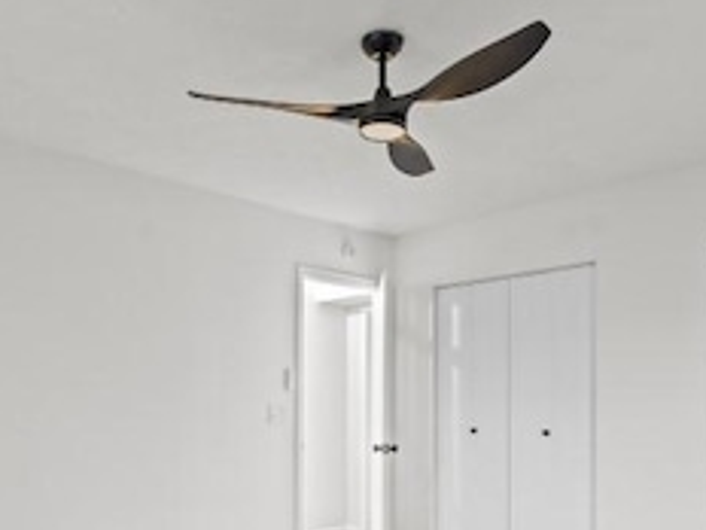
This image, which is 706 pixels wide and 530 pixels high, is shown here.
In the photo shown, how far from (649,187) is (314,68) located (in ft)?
7.08

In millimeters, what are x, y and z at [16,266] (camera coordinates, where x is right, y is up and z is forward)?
(-1543, -38, 3695)

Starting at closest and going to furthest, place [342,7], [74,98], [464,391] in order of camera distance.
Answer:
1. [342,7]
2. [74,98]
3. [464,391]

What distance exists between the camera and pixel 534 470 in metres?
4.64

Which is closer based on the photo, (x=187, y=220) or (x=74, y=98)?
(x=74, y=98)

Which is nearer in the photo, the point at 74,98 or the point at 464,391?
the point at 74,98

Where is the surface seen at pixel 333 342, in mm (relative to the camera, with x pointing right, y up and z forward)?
(-192, -790, 7541)

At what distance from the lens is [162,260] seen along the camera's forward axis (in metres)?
4.28

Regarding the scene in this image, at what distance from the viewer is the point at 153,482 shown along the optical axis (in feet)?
13.2

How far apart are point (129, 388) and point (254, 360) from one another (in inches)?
33.1

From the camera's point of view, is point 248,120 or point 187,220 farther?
point 187,220

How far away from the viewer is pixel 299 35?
2.75m

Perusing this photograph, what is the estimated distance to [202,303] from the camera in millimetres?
4431

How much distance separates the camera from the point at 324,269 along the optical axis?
5.14m

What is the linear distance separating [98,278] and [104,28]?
156 centimetres

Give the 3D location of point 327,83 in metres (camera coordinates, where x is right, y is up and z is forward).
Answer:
(-0.10, 0.64, 3.13)

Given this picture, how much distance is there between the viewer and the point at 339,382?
24.6 feet

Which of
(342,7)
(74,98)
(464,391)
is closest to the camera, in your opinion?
(342,7)

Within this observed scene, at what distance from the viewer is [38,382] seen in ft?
12.0

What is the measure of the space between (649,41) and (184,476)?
9.85 ft

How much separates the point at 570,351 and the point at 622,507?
93 cm

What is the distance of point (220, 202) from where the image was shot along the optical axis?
182 inches

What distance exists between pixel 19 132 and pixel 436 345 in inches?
113
